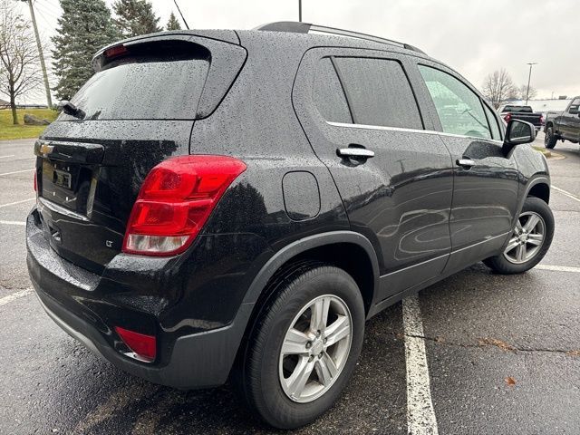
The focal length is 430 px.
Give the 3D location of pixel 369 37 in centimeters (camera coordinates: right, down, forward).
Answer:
(48, -109, 261)

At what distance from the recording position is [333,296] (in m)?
2.09

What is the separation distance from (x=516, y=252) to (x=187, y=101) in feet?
11.4

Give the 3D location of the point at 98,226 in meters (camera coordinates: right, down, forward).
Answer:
(-0.80, 0.04, 1.80)

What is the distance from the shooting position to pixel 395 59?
102 inches

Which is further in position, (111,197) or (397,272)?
(397,272)

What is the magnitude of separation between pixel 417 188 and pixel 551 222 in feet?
7.71

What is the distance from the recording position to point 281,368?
1928 millimetres

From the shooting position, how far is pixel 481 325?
310 centimetres

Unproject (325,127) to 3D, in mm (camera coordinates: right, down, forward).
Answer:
(170, -429, 2055)

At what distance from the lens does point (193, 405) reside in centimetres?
223

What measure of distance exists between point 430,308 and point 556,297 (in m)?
1.12

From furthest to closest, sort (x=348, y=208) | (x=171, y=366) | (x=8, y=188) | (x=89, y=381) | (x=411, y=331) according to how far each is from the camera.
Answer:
(x=8, y=188), (x=411, y=331), (x=89, y=381), (x=348, y=208), (x=171, y=366)

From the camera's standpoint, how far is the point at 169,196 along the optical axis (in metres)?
1.63

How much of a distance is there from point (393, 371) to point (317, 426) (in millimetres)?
646

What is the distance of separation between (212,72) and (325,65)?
0.64m

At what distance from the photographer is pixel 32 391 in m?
2.33

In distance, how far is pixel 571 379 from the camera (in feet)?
8.13

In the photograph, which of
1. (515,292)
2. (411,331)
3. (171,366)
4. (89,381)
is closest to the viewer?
(171,366)

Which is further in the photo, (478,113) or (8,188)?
(8,188)

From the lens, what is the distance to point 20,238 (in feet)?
16.4

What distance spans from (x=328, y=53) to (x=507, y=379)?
2073mm
